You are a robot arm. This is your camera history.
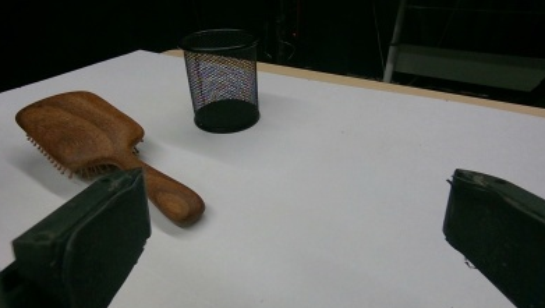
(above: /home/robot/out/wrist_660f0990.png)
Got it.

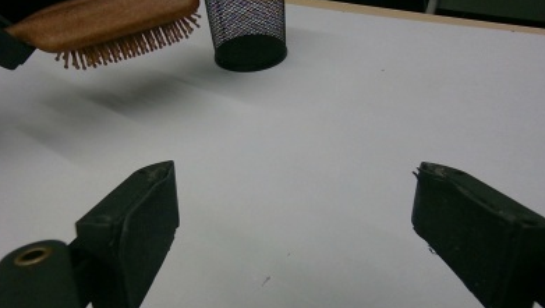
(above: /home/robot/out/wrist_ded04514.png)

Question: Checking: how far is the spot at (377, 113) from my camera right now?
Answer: 25.5 cm.

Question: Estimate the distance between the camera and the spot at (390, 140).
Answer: 23.0 cm.

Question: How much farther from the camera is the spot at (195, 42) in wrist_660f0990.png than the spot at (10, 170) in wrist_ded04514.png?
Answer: 11.4 cm.

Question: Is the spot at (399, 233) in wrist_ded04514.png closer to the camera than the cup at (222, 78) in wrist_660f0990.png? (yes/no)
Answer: Yes.

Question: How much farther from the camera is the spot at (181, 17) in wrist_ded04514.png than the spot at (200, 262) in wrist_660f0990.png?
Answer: 5.0 cm.

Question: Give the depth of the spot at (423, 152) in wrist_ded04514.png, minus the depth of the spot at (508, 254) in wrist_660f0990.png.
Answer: 15.2 cm.

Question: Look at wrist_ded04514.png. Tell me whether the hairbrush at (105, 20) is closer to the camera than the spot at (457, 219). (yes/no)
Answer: No.

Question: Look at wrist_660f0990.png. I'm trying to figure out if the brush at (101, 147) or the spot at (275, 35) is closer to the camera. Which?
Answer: The brush at (101, 147).

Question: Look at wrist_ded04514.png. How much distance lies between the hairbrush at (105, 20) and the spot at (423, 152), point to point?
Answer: 26.5 cm.

